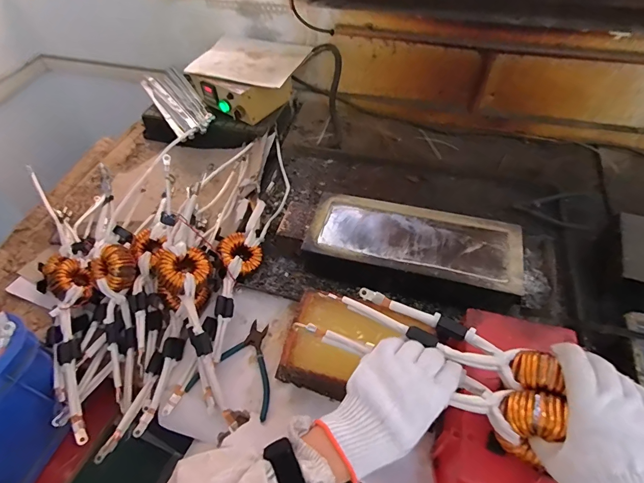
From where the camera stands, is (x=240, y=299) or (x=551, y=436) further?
(x=240, y=299)

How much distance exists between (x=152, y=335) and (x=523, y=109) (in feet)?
3.197

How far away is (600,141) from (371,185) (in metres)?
0.581

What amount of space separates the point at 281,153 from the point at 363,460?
687 mm

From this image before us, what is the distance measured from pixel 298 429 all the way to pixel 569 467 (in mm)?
226

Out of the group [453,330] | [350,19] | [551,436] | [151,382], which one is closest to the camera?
[551,436]

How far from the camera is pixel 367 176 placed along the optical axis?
2.755ft

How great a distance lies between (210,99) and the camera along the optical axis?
37.03 inches

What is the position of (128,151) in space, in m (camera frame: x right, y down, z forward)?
(-0.504, -0.234, 0.996)

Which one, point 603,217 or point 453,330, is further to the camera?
point 603,217

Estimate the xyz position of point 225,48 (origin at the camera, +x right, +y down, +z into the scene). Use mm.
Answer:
(-242, -486, 964)

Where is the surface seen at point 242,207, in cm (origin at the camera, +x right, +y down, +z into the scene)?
(-16.1, -6.8, 77.3)

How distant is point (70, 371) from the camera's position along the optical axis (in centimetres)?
57.0

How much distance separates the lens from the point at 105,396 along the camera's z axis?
24.27 inches

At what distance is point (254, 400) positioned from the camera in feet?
1.816

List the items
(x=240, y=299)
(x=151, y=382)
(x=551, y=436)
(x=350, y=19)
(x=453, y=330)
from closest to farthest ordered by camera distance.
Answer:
(x=551, y=436) → (x=453, y=330) → (x=151, y=382) → (x=240, y=299) → (x=350, y=19)

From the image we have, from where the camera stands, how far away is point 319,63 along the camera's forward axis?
3.355 feet

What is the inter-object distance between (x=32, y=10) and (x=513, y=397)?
1.492 m

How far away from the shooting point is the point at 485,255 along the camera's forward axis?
608 mm

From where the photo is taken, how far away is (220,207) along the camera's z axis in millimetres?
817

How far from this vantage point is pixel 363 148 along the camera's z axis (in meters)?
0.948

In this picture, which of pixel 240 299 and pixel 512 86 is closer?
pixel 240 299

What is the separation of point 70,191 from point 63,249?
191 mm
